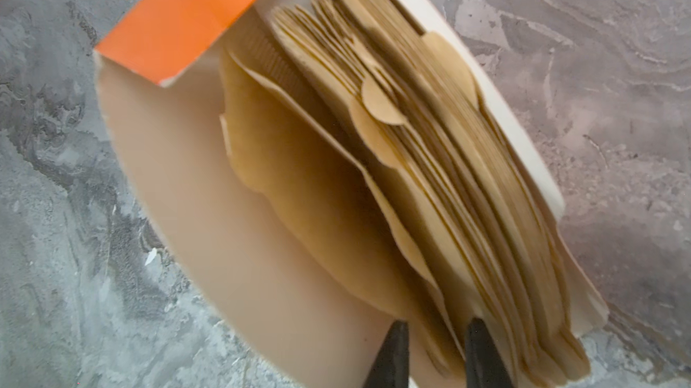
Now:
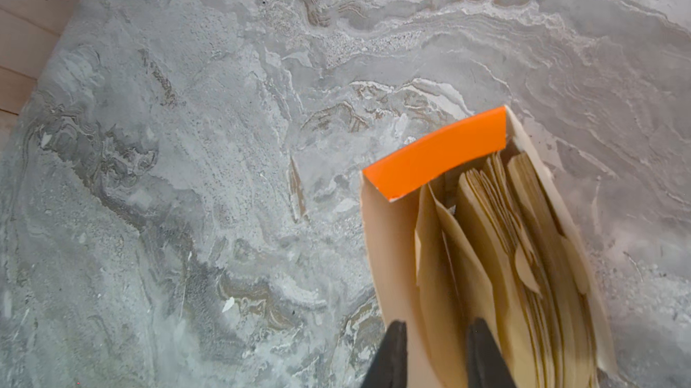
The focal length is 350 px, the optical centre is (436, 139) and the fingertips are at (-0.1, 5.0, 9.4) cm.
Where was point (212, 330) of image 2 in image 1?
[136, 286]
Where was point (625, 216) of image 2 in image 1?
[585, 90]
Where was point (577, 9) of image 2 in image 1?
out of view
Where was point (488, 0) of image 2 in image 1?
out of view
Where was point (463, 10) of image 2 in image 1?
out of view
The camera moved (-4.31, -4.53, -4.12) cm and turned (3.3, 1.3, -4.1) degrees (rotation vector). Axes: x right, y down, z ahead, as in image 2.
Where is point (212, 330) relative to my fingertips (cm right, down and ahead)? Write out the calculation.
Match in image 1: (136, 286)
Lens distortion: small
With the camera's turn undone = (136, 286) rotated by (-3.3, -1.3, 4.1) degrees = (103, 290)
Disparity in x = 103 - 212 = -109 px
Pixels from centre = 103 - 436 = -333 px
Depth = (focal length * move right - pixels from centre * move ahead) / disparity = (350 * (-4.31) - (-333) * (-4.12)) / (-109) = (-1508.5 - 1371.96) / (-109) = -2880.46 / (-109) = 26.4 cm
Right of the camera ≈ -16.8 cm
Down from the camera ≈ 13.5 cm
From the fingertips = (right, down, depth) - fingertips = (-16.8, 13.5, 26.4) - (-0.1, 5.0, 9.4) = (-16.7, 8.5, 17.0) cm
If I closed now, would that point be between the fingertips? no
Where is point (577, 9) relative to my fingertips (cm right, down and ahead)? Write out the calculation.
Match in image 1: out of view, so can't triangulate
Depth ≈ 23.6 cm
Right of the camera ≈ 9.6 cm
Down from the camera ≈ -8.3 cm
From the fingertips = (right, down, depth) - fingertips = (9.6, -8.3, 23.6) - (-0.1, 5.0, 9.4) = (9.7, -13.3, 14.2) cm
If I closed now, would that point be between the fingertips? no
